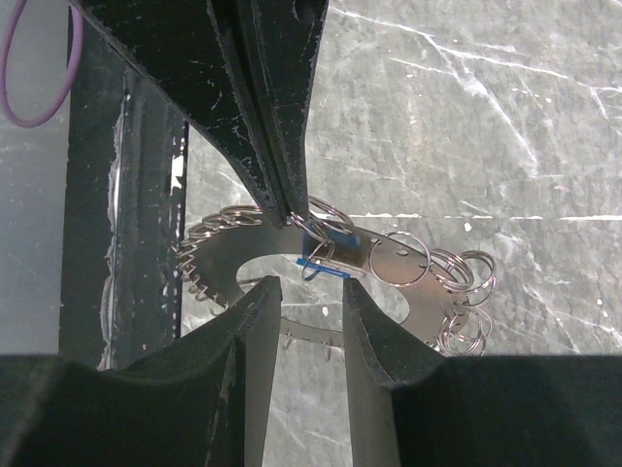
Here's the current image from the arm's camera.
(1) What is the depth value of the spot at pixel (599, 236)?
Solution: 339 millimeters
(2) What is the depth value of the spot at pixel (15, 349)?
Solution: 414 millimeters
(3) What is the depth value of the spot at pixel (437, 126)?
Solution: 365 millimeters
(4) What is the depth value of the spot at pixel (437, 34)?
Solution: 369 millimeters
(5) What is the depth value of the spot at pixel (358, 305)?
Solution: 109 millimeters
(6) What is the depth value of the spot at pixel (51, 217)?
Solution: 414 millimeters
